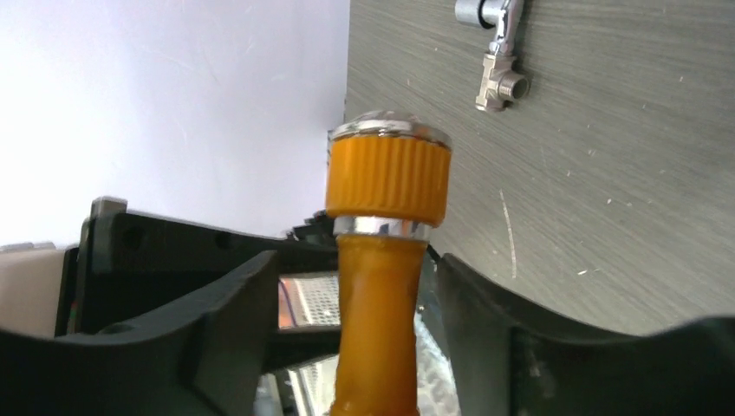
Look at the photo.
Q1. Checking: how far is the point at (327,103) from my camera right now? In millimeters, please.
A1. around 766 mm

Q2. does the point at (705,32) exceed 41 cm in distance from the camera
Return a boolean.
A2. false

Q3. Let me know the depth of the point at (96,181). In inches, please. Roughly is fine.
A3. around 26 in

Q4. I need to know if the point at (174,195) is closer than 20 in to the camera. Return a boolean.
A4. false

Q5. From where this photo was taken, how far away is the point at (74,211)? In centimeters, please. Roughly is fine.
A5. around 69 cm

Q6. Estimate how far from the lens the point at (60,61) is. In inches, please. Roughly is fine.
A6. around 22 in

